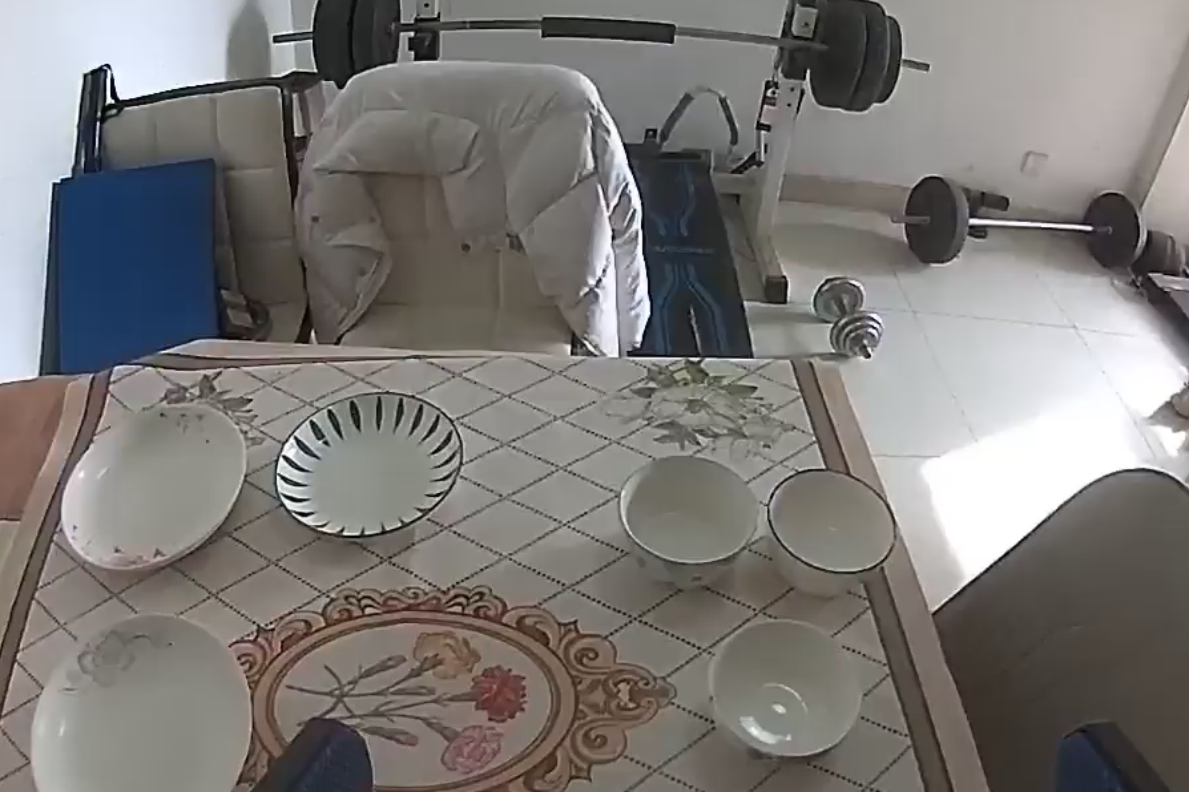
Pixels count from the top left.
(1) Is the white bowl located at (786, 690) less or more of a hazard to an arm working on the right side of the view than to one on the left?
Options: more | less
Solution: more
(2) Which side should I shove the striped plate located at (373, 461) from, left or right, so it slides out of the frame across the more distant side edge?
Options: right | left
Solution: left
